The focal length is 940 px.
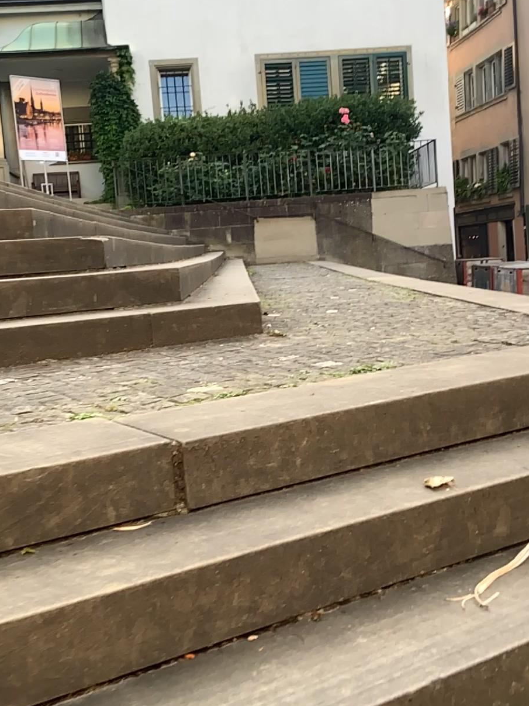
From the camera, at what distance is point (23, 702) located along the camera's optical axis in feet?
4.71

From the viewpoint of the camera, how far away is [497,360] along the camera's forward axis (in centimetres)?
256

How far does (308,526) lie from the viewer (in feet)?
5.65

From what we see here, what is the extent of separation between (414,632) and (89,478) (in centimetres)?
67

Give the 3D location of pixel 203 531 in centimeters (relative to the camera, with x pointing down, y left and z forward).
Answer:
(33, 11, 176)

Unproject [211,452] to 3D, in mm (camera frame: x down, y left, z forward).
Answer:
(206, 108, 1943)

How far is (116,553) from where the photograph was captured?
65.3 inches

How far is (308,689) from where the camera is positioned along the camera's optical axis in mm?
1433

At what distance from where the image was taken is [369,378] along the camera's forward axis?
7.81 feet

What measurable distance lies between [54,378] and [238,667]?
1405mm

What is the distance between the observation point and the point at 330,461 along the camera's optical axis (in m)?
2.11

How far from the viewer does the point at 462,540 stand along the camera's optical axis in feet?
6.37

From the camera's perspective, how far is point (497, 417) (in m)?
2.41

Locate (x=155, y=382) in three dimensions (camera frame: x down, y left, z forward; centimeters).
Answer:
(8, 30, 256)
